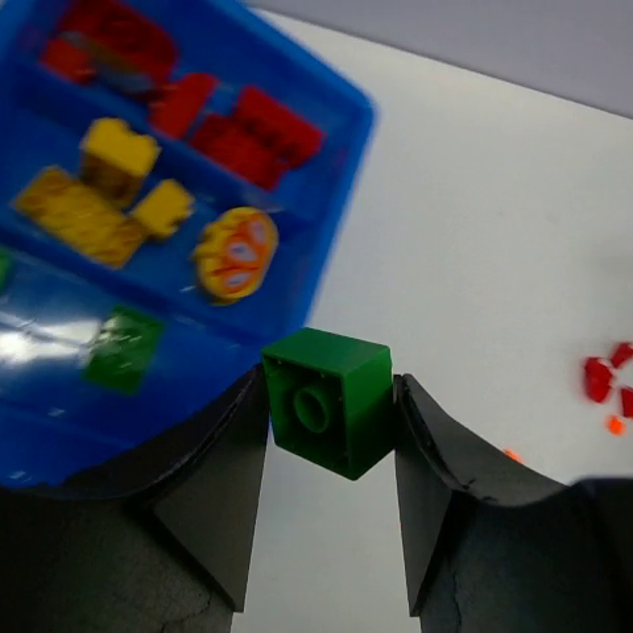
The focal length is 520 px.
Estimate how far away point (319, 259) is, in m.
0.312
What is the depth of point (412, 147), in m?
0.469
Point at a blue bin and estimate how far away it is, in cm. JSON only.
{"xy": [17, 416], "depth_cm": 29.1}
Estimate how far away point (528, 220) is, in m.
0.541
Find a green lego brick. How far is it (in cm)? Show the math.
Pixel: (329, 381)
Edge pixels: (326, 333), (331, 470)
Size in the image = √((331 - 326)² + (470 - 333)²) = 137 px
True size ≈ 3.7 cm
Depth = focal length · true size / size in the image = 520 · 3.7 / 137 = 14.0 cm
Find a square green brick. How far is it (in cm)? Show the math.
Pixel: (123, 348)
Edge pixels: (107, 386), (139, 311)
Size in the image = √((139 - 107)² + (386 - 311)²) = 82 px
True size ≈ 4.8 cm
Depth = focal length · true size / size in the image = 520 · 4.8 / 82 = 30.4 cm
